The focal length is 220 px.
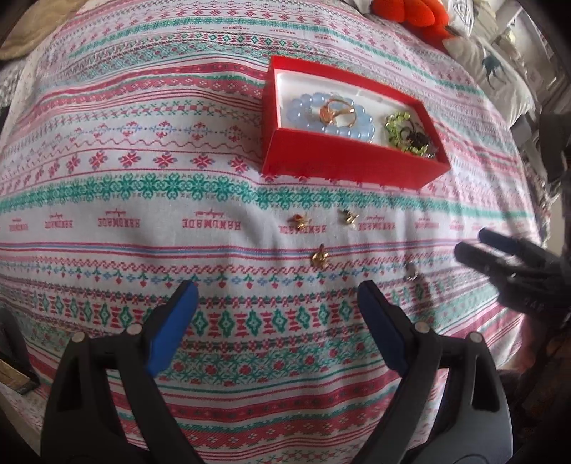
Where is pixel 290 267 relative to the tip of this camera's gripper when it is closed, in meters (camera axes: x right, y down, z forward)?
(0.011, -0.004, 0.028)

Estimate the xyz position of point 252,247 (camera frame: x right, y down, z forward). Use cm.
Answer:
(-1.6, 1.6, 15.4)

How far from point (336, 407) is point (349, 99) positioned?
0.868 ft

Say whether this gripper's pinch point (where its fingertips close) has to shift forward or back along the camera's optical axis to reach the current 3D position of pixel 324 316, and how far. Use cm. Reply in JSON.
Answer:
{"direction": "forward", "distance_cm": 2.1}

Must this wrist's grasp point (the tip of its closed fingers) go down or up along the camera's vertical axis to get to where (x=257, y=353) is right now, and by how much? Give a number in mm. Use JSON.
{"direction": "down", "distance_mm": 49}

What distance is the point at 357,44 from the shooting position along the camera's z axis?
0.887 feet

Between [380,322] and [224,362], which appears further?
[224,362]

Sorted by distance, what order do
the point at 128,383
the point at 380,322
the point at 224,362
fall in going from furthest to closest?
the point at 224,362 → the point at 380,322 → the point at 128,383

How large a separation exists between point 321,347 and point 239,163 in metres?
0.152

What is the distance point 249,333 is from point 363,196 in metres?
0.149

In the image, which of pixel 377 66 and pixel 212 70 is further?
pixel 377 66

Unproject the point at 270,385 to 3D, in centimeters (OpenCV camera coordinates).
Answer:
(-0.4, 10.9, 12.0)

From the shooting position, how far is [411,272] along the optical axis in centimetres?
18.2

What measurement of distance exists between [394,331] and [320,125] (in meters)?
0.143

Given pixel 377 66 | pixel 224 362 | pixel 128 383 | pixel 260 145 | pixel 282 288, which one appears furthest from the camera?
pixel 377 66

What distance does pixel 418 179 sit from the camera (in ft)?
0.621

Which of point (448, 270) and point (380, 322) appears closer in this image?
point (380, 322)

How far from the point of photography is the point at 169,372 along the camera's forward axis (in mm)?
109

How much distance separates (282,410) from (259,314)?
0.078 meters

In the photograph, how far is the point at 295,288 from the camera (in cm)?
15.4

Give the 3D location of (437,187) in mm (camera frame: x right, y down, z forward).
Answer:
(205, -48, 222)

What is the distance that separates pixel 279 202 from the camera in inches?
6.75

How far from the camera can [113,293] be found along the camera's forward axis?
0.118 metres

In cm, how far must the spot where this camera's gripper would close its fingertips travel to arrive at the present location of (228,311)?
3.8

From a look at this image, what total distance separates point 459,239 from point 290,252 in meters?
0.231

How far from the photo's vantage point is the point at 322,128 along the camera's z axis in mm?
150

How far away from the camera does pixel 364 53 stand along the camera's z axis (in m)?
0.273
